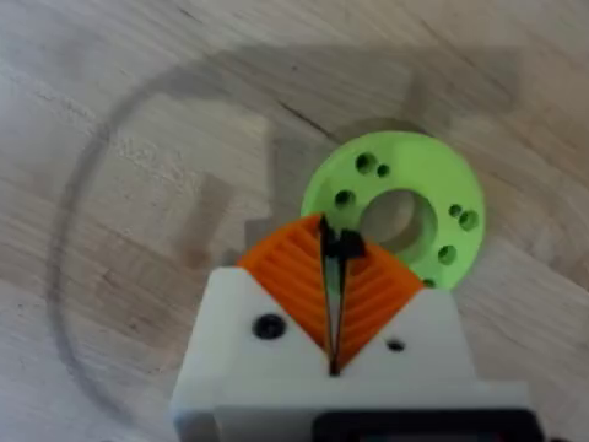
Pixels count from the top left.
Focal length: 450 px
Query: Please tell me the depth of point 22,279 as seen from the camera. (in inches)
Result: 8.6 inches
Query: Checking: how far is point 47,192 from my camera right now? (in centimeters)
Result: 21.0 centimeters
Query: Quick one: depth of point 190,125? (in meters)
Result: 0.207 meters
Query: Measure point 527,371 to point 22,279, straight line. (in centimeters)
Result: 26.9 centimeters
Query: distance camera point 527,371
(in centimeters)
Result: 25.1 centimeters
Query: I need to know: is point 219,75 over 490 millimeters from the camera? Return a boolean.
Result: False
